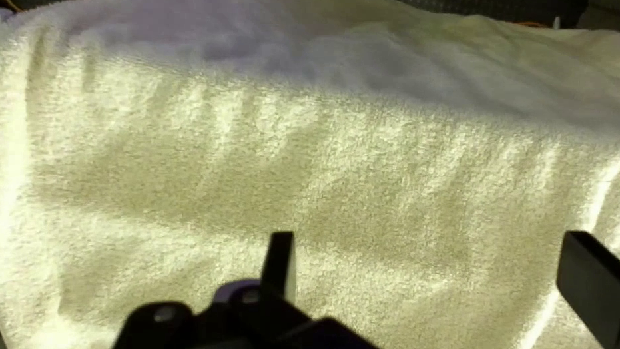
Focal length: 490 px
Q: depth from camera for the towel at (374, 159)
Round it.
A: 13 in
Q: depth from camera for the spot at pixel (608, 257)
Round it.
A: 5 in
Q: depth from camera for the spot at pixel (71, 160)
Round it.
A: 15 in
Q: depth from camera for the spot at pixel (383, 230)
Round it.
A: 14 in
